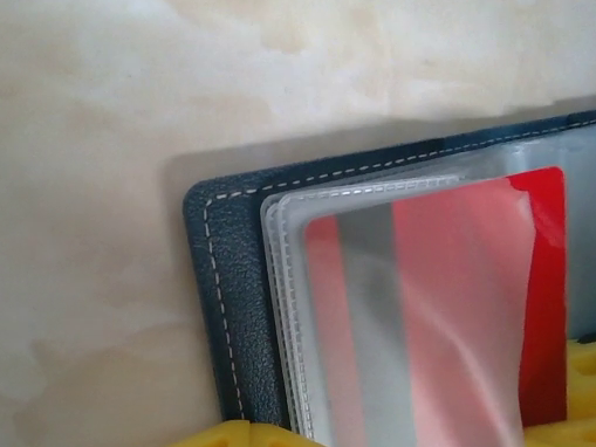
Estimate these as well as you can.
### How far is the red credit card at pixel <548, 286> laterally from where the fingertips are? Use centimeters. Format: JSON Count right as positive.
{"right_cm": 6.4}

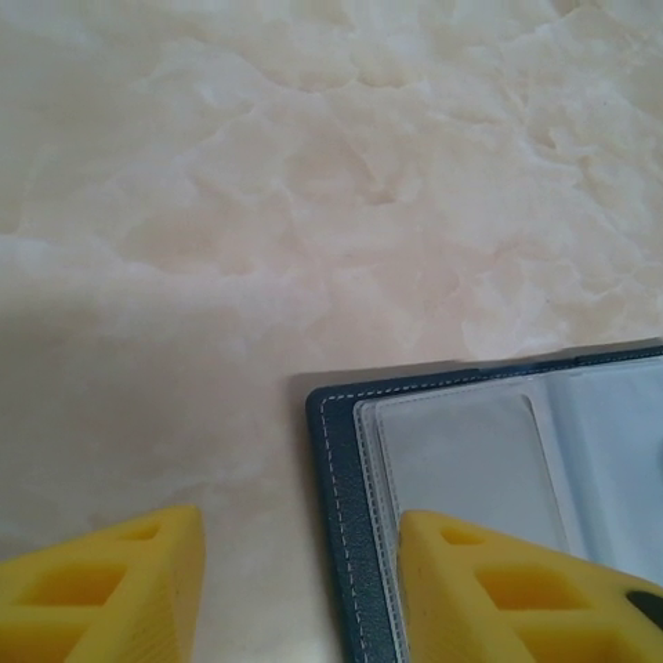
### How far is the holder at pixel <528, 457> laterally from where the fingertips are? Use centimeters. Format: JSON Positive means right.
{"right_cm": 6.6}

